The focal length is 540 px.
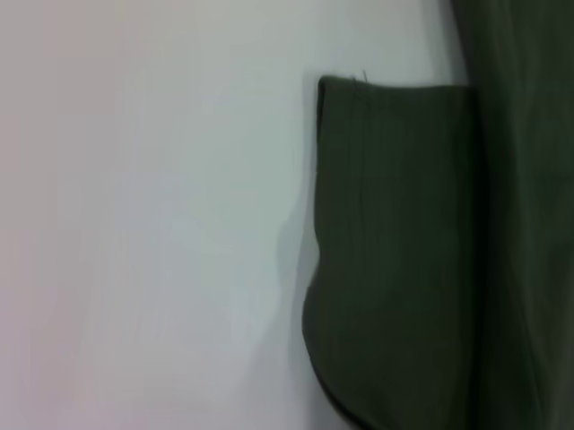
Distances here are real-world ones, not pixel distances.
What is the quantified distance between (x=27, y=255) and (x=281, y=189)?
89 mm

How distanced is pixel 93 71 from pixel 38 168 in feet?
0.13

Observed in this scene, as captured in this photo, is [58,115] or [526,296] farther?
[526,296]

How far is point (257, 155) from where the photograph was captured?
0.20 metres

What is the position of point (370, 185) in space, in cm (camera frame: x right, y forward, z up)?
(3.6, 22.1, 1.3)

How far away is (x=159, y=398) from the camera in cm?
17.8

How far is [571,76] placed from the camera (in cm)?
27.5

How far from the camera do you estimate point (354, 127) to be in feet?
0.73

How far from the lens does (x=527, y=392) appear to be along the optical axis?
0.717ft

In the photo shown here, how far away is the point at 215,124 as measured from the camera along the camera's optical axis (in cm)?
20.0

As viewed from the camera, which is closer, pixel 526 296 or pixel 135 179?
pixel 135 179

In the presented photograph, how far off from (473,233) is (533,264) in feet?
0.09

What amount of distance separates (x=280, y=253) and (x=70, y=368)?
80mm

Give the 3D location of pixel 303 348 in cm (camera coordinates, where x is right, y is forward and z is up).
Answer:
(0.8, 20.1, -4.8)

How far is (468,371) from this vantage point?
0.23 m

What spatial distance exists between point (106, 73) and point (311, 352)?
12.2cm

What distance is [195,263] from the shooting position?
0.622 ft

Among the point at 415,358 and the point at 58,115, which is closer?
the point at 58,115

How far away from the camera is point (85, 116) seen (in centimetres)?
18.3

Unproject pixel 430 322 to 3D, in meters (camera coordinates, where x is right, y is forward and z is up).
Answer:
(0.061, 0.222, -0.042)

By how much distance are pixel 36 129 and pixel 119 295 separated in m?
0.06
